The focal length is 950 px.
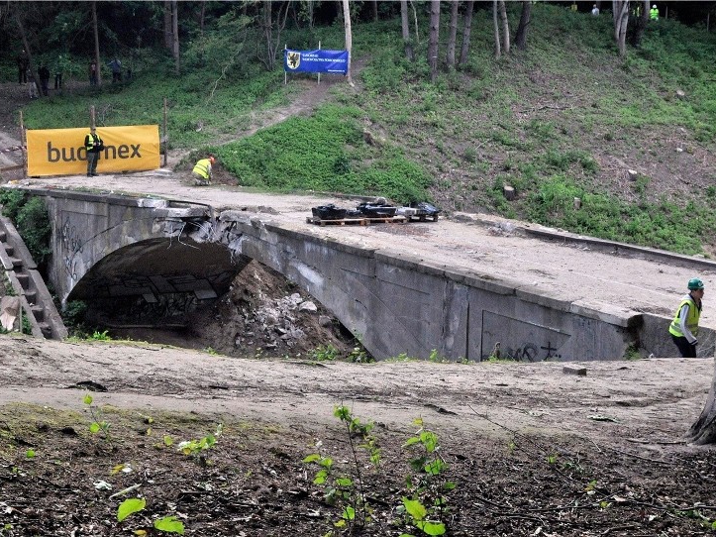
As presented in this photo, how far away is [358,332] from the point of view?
1700 centimetres

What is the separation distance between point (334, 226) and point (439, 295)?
204 inches

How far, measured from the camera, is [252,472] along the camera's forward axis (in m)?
5.18

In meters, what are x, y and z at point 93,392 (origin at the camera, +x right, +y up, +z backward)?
(-1.89, -0.89, -6.73)

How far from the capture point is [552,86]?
41504mm

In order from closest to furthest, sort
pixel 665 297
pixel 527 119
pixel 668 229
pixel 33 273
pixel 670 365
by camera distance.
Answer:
pixel 670 365, pixel 665 297, pixel 33 273, pixel 668 229, pixel 527 119

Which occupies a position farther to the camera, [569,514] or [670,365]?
[670,365]

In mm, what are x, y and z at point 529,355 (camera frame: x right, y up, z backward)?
(2407, -1218, -13375)

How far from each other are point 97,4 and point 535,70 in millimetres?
20360

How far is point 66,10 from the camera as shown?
42.5 metres

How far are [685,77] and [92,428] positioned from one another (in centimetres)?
4412

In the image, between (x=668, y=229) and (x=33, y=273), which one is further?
(x=668, y=229)

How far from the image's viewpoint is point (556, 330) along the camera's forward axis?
12849mm

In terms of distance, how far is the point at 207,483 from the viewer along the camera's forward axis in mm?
4933

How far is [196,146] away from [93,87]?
38.2 feet

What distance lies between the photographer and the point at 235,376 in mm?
8509

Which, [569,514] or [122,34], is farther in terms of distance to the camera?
[122,34]

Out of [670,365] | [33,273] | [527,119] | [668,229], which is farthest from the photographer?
[527,119]

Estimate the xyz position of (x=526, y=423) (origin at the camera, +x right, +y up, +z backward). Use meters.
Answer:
(1.23, -1.13, -6.95)

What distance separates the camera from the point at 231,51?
39583 millimetres

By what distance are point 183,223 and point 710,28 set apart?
3940 cm

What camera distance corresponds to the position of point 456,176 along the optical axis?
110ft

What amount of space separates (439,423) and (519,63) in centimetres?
3766
